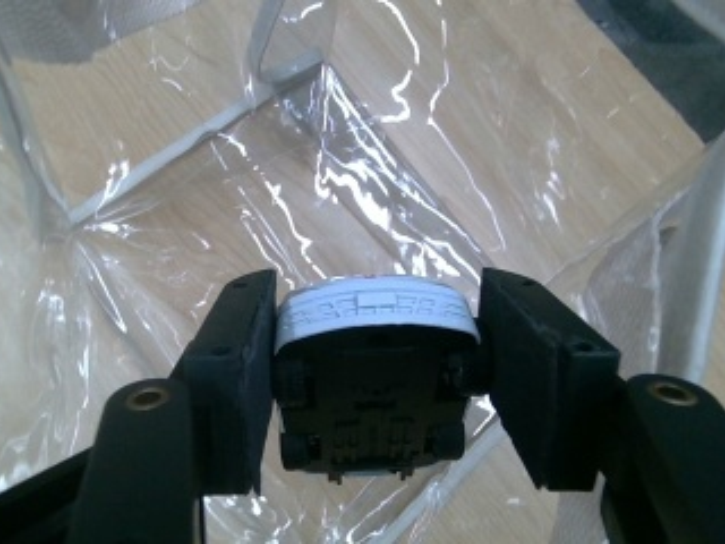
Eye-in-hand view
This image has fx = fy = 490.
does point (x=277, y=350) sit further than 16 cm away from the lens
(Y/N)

N

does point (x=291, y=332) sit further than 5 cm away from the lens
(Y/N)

Y

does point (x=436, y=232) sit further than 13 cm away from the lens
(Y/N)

Y

